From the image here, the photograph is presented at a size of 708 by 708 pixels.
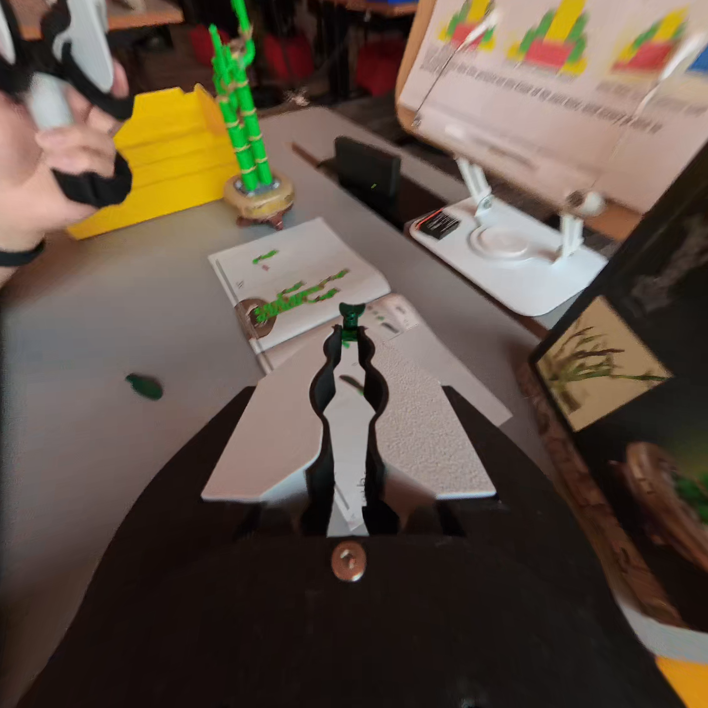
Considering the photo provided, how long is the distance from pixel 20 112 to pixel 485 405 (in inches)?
16.77

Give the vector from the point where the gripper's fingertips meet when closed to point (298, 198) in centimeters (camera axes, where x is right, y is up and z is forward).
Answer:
(-9.2, 24.7, 34.6)

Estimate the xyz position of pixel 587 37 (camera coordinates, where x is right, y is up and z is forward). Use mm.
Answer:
(168, 227, 213)

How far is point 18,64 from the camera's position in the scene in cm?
19.3

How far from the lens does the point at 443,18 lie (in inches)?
11.41

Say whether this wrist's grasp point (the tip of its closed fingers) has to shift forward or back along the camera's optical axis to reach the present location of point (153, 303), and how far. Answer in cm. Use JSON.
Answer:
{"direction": "forward", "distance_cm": 21.7}

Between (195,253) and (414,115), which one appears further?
(195,253)

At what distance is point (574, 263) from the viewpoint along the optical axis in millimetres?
385

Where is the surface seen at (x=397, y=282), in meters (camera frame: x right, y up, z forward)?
(0.056, 0.092, 0.380)

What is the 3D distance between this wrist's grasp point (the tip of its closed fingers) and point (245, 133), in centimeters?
36.9

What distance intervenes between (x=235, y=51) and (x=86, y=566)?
19.20 inches

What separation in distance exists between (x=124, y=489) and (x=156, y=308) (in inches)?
8.32

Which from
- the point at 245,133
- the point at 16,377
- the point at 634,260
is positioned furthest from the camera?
the point at 245,133

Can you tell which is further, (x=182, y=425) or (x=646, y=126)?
(x=182, y=425)

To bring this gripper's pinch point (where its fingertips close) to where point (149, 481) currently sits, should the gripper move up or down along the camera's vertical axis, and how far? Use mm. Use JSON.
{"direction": "down", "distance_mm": 121}

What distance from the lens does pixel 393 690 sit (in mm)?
38

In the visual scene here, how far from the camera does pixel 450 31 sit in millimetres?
286

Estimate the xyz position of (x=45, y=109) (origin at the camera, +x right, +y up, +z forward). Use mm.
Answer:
(-220, 174, 211)

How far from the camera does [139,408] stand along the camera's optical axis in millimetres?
289

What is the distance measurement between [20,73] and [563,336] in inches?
16.34

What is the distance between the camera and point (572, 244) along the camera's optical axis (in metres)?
0.345

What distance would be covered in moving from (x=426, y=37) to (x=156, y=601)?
1.508 feet

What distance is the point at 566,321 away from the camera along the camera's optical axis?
0.748ft

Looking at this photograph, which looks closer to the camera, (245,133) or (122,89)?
(122,89)

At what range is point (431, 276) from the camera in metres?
0.385

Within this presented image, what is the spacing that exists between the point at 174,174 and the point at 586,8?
0.490 meters

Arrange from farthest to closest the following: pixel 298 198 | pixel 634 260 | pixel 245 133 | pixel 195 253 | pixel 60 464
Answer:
pixel 298 198 → pixel 195 253 → pixel 245 133 → pixel 60 464 → pixel 634 260
